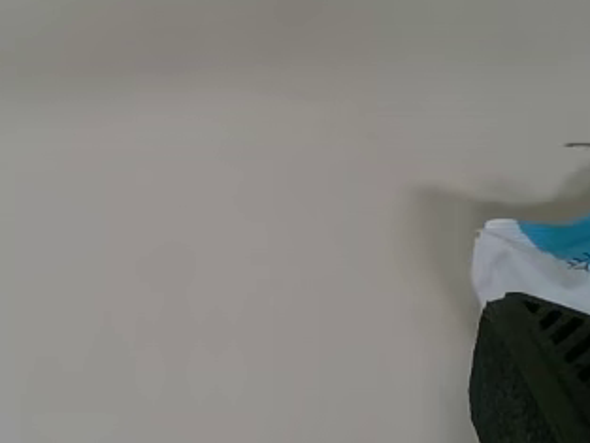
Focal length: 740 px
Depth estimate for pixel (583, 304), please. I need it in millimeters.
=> Maybe 249 millimeters.
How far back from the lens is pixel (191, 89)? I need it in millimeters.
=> Depth: 264 millimeters.
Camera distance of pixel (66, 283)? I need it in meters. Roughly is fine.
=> About 0.25 meters.
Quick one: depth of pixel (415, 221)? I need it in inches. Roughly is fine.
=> Around 11 inches.
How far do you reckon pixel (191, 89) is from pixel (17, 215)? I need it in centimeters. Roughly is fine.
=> It's about 7 centimeters.
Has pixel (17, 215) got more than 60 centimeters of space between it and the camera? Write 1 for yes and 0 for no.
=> 0
